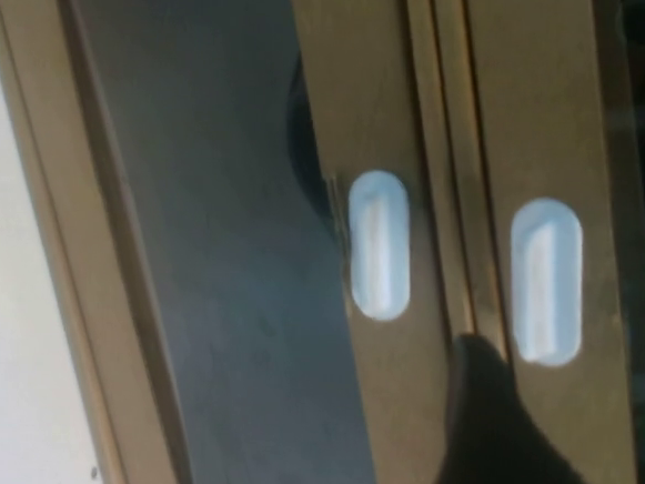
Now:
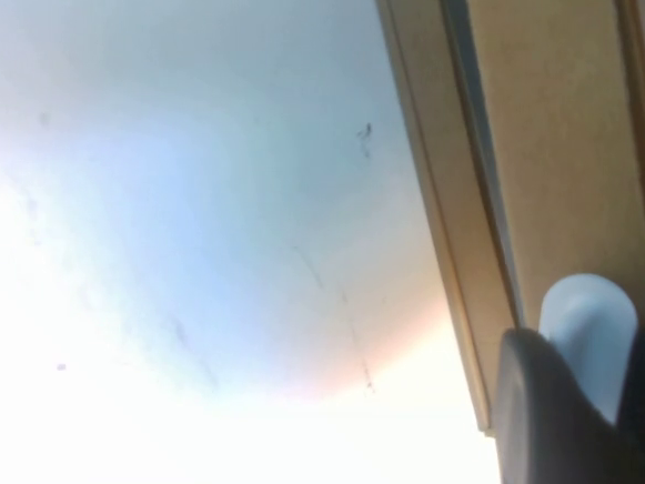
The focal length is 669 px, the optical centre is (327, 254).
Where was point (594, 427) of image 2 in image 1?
on the gripper
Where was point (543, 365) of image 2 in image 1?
on the gripper
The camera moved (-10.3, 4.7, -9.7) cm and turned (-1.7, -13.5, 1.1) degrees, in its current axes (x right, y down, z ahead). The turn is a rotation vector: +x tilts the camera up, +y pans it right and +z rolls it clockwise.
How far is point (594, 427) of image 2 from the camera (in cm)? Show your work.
In image 1: it moves with the camera, so can't triangulate
Depth ~ 8.2 cm
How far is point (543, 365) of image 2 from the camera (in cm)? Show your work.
In image 1: it moves with the camera, so can't triangulate
Depth ~ 9.9 cm
